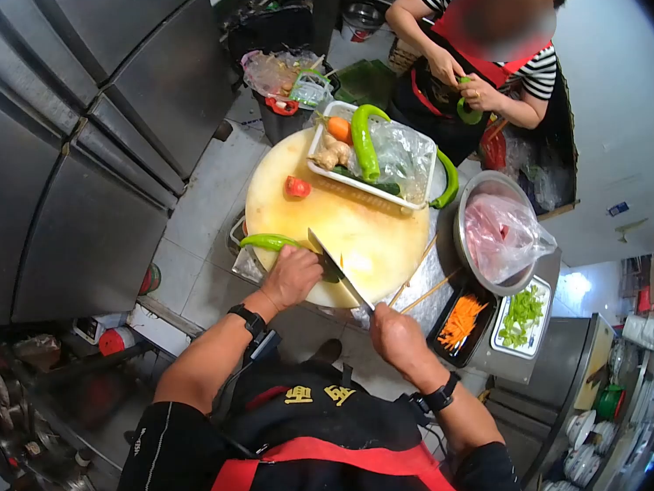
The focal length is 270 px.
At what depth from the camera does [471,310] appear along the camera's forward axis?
604 mm

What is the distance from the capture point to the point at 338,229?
0.572 metres

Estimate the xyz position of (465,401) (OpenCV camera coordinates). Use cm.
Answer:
(22.6, 24.4, 33.5)

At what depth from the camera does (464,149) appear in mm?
901

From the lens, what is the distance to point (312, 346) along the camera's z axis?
124.1 cm

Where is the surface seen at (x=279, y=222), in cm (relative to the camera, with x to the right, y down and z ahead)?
(-9.9, -4.9, 55.4)

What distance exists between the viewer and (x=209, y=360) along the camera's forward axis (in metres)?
0.332

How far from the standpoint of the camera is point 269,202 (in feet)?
1.816

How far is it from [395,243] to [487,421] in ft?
1.349

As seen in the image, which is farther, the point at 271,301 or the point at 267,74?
the point at 267,74

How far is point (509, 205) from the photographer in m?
0.555

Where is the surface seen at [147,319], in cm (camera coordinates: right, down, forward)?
(-85.9, 36.2, 105.5)

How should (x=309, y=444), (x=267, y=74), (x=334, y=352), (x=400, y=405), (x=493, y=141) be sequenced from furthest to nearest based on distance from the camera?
(x=493, y=141) → (x=334, y=352) → (x=267, y=74) → (x=400, y=405) → (x=309, y=444)

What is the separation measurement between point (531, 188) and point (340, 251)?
1895 mm

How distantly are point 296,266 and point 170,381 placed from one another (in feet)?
0.941

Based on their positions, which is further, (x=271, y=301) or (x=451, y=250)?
(x=451, y=250)

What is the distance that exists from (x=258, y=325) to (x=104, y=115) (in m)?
0.690

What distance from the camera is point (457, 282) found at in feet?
1.988

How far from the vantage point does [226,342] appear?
372 millimetres

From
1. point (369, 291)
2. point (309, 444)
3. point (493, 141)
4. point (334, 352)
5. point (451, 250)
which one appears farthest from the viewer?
point (493, 141)

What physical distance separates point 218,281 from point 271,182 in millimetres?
927

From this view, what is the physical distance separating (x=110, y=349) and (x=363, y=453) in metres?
1.206

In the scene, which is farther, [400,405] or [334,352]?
[334,352]
